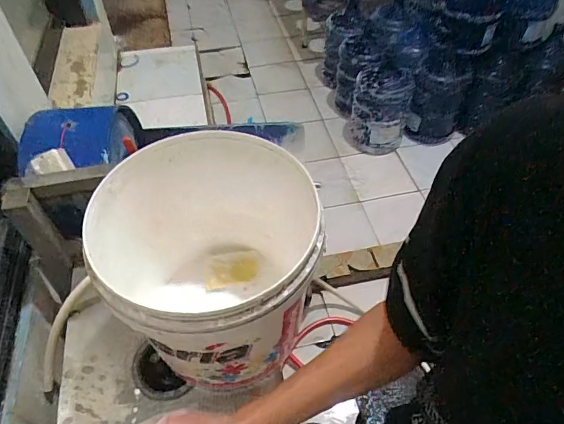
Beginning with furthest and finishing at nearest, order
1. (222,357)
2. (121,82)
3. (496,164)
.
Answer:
(121,82), (496,164), (222,357)

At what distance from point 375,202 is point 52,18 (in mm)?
1573

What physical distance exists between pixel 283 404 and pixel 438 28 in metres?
1.831

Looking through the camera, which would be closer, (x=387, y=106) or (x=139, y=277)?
(x=139, y=277)

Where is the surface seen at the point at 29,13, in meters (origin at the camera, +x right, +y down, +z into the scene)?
(-1.018, -0.800, 1.718)

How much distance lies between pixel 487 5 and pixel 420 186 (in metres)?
0.800

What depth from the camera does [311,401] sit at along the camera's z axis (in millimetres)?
445

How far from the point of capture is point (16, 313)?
2.739 feet

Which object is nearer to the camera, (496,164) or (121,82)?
(496,164)

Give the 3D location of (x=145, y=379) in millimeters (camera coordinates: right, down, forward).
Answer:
(-233, 285, 726)

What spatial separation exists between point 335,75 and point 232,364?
6.326ft

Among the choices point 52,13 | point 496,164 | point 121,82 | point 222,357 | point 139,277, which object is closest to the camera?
point 222,357

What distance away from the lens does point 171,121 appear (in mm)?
2139

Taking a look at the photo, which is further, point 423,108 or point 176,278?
point 423,108

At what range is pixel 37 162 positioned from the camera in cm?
80.5

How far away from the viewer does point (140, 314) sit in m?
0.476

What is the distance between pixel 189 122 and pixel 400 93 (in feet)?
3.414

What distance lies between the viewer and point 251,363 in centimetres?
62.9

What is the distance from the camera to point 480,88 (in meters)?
1.968

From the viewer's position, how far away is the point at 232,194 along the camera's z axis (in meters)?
0.758

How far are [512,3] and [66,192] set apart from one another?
191.6 centimetres

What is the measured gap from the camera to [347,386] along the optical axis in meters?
0.452

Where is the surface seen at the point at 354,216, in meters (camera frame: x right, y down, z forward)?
(0.319, 0.019, 1.886)
